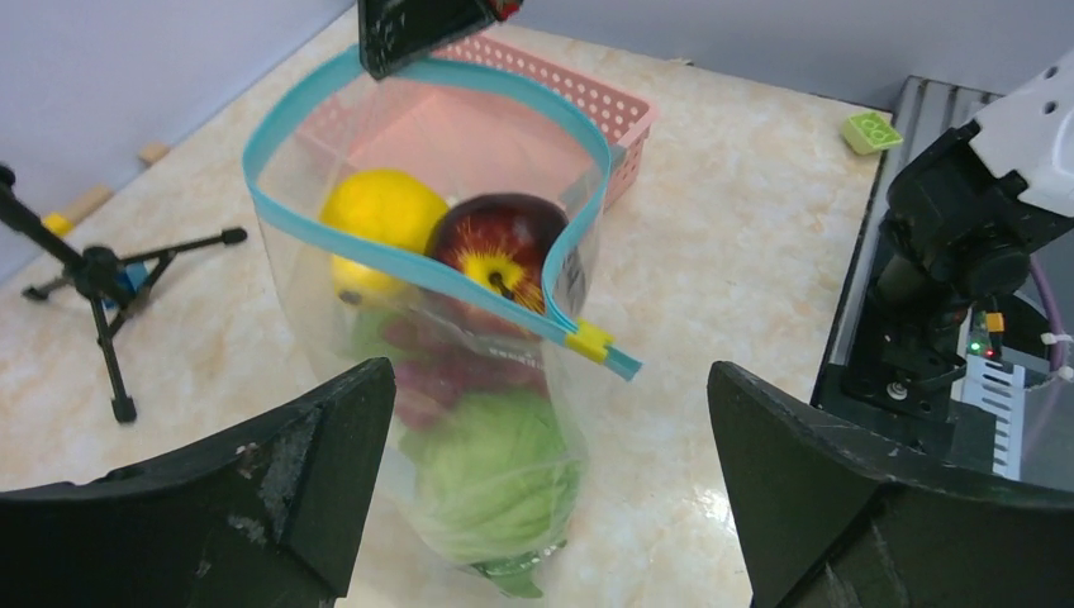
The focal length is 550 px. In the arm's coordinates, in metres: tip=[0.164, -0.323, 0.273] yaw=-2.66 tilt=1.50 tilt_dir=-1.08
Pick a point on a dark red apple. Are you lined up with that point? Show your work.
Dark red apple: pixel (498, 243)
Where the gripper would land if it went straight down: (577, 566)
Gap right in the picture ~ -0.021 m
Gap up in the picture ~ 0.073 m
Picture right, in the arm's axes = (cos(yaw), sin(yaw)) = (cos(-2.66), sin(-2.66)) = (-0.886, -0.463)
Picture up, in the arm's axes = (-sin(yaw), cos(yaw)) = (0.463, -0.886)
Move = gap right * picture right + gap up * picture up = -0.021 * (-0.886, -0.463) + 0.073 * (0.463, -0.886) = (0.052, -0.055) m
New position = tip + move = (0.164, -0.323) + (0.052, -0.055) = (0.216, -0.378) m
Distance to move = sqrt(0.052**2 + (-0.055)**2) = 0.076 m
Lined up (within 0.02 m)? 0.076 >= 0.02, so no
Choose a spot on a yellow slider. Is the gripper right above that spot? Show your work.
Yellow slider: pixel (588, 340)
Where the gripper would land if it went straight down: (577, 566)
Gap right in the picture ~ 0.012 m
Gap up in the picture ~ 0.021 m
Picture right, in the arm's axes = (cos(yaw), sin(yaw)) = (cos(-2.66), sin(-2.66)) = (-0.886, -0.463)
Picture up, in the arm's axes = (-sin(yaw), cos(yaw)) = (0.463, -0.886)
Move = gap right * picture right + gap up * picture up = 0.012 * (-0.886, -0.463) + 0.021 * (0.463, -0.886) = (-0.001, -0.024) m
New position = tip + move = (0.164, -0.323) + (-0.001, -0.024) = (0.163, -0.347) m
Distance to move = sqrt((-0.001)**2 + (-0.024)**2) = 0.024 m
Lined up (within 0.02 m)? 0.024 >= 0.02, so no
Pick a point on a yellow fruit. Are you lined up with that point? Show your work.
Yellow fruit: pixel (376, 217)
Where the gripper would land if it went straight down: (577, 566)
Gap right in the picture ~ -0.081 m
Gap up in the picture ~ 0.107 m
Picture right, in the arm's axes = (cos(yaw), sin(yaw)) = (cos(-2.66), sin(-2.66)) = (-0.886, -0.463)
Picture up, in the arm's axes = (-sin(yaw), cos(yaw)) = (0.463, -0.886)
Move = gap right * picture right + gap up * picture up = -0.081 * (-0.886, -0.463) + 0.107 * (0.463, -0.886) = (0.121, -0.057) m
New position = tip + move = (0.164, -0.323) + (0.121, -0.057) = (0.285, -0.380) m
Distance to move = sqrt(0.121**2 + (-0.057)**2) = 0.134 m
Lined up (within 0.02 m)? 0.134 >= 0.02, so no
